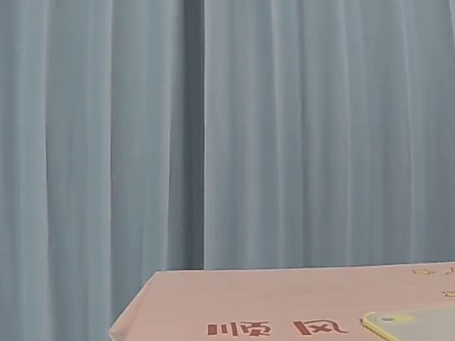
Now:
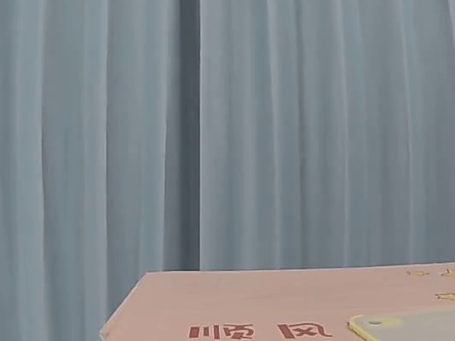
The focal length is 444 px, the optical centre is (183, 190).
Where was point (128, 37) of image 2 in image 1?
[132, 37]
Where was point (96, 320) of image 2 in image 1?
[101, 320]
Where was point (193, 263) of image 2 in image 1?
[198, 263]
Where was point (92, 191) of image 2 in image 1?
[96, 191]
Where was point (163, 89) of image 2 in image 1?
[167, 90]
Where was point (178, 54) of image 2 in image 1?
[182, 55]
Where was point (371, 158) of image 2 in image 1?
[372, 158]
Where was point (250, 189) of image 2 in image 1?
[254, 189]
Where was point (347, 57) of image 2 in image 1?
[349, 59]
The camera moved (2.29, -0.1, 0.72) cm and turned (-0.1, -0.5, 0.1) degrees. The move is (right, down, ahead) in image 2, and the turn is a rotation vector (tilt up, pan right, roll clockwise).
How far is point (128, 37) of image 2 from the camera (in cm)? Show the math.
Same point in image 1: (132, 37)
Lens distortion: too large to triangulate
Estimated depth ≈ 124.6 cm
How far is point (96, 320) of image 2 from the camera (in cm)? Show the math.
Same point in image 1: (101, 320)
Lens distortion: small
With the camera's turn undone = (101, 320) rotated by (0.1, 0.5, -0.1) degrees = (105, 319)
Disparity in x = 105 − 96 = 9 px, too small to triangulate
Estimated depth ≈ 126.2 cm
